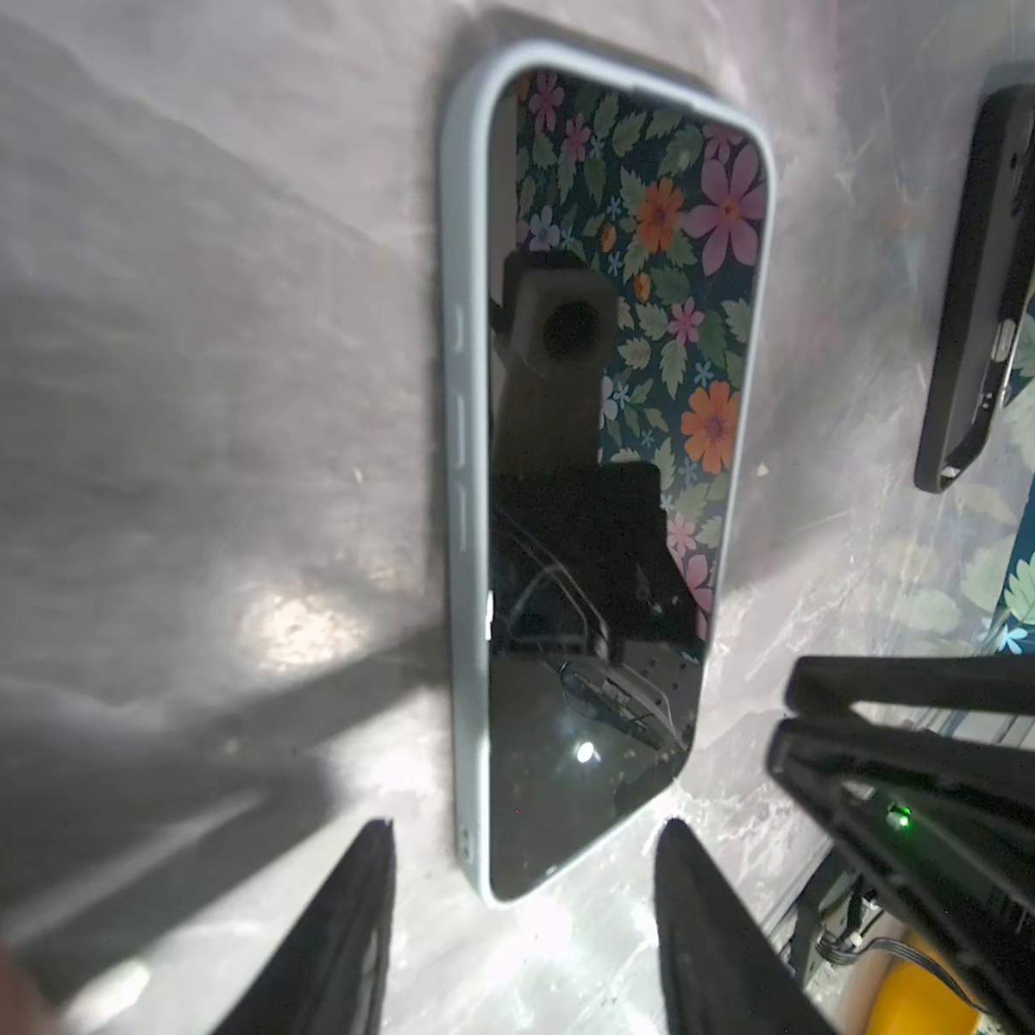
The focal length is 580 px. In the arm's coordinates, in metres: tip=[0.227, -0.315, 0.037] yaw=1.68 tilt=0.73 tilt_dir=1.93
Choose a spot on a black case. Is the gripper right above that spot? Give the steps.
Black case: pixel (991, 268)
Where the gripper would land: (438, 772)
Offset right in the image ~ 0.273 m
Offset up in the image ~ 0.101 m
Image right, in the arm's axes = (cos(yaw), sin(yaw)) = (cos(1.68), sin(1.68)) = (-0.109, 0.994)
Image up, in the arm's axes = (-sin(yaw), cos(yaw)) = (-0.994, -0.109)
Move = offset right * image right + offset up * image up = 0.273 * (-0.109, 0.994) + 0.101 * (-0.994, -0.109) = (-0.130, 0.260) m
Goal = tip + move = (0.227, -0.315) + (-0.130, 0.260) = (0.097, -0.055) m
Length of the move = sqrt((-0.130)**2 + 0.260**2) = 0.291 m
Lined up (within 0.02 m)? 0.291 >= 0.02, so no
